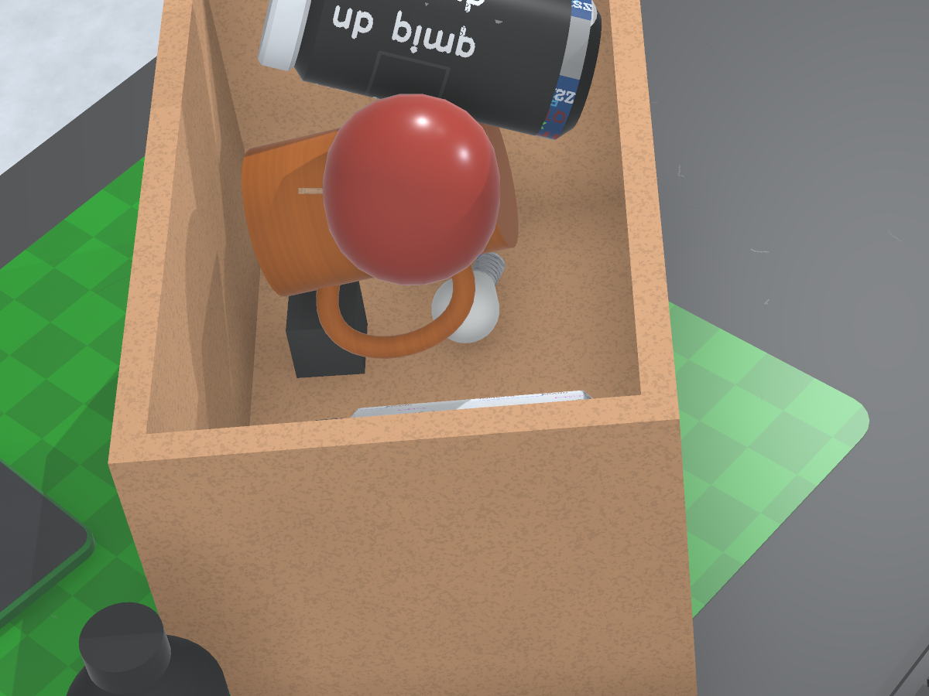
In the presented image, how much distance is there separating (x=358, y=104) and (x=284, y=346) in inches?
4.59

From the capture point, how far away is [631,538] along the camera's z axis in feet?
2.85

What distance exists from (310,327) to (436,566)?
209 millimetres

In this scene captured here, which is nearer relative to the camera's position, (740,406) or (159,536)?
(159,536)

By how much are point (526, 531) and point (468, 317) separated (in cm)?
21.6

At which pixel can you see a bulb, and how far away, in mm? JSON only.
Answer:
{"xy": [482, 302], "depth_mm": 1067}

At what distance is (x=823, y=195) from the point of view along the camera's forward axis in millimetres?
1132

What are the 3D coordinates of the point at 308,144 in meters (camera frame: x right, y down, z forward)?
(-0.067, -0.088, 1.032)

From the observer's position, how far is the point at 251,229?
1.02m

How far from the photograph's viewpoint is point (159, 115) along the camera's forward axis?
96.1cm

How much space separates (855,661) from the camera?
950 millimetres

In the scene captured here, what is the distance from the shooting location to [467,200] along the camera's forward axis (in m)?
0.94

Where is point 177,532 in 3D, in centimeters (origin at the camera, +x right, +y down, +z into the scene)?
(-10.4, 6.7, 86.4)

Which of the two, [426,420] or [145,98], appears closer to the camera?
[426,420]

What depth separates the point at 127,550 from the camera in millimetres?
1029

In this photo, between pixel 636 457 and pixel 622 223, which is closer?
pixel 636 457

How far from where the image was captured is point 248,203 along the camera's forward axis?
3.361 feet

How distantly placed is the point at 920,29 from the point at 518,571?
0.46m
